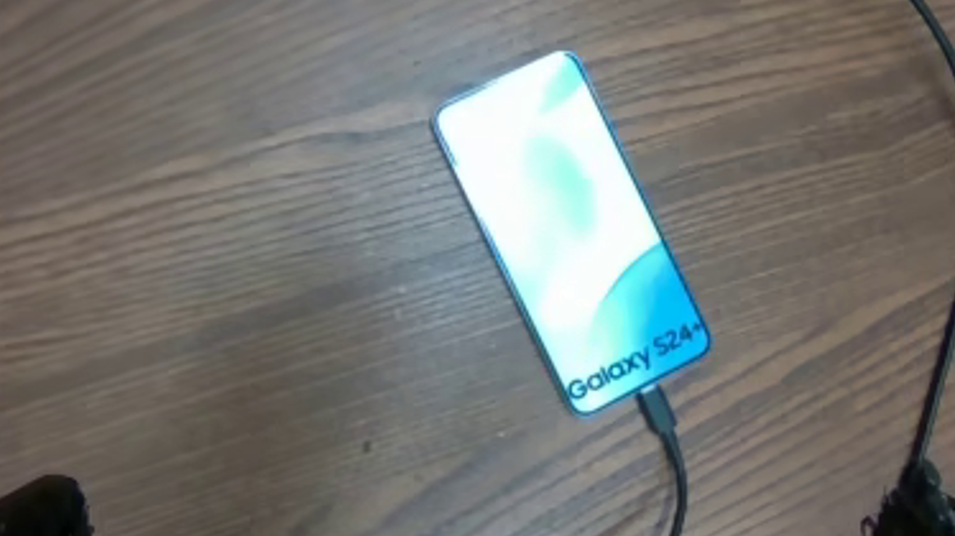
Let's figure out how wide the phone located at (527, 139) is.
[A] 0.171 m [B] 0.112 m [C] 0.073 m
[C]
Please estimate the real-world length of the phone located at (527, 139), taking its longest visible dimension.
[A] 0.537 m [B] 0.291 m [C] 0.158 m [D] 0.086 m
[C]
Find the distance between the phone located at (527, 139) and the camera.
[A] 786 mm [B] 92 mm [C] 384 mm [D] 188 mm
[C]
